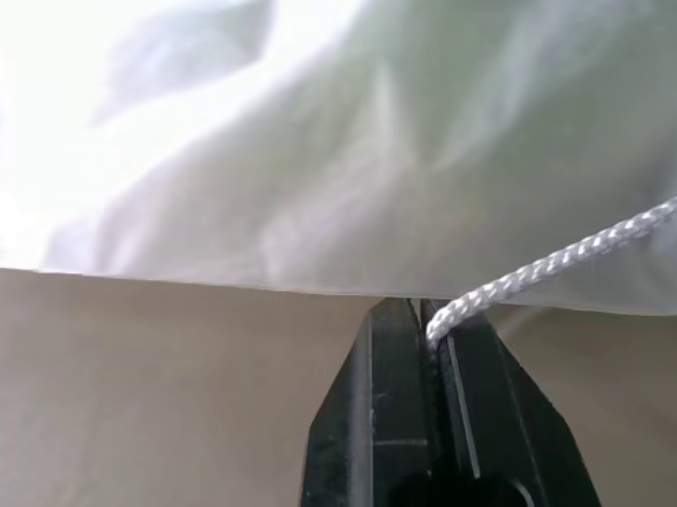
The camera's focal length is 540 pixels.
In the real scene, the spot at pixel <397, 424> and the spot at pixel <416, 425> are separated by 2 mm, point to point.
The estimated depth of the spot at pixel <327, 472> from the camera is 60 mm.
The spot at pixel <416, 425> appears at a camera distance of 60 mm.
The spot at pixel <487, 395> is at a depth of 64 mm.
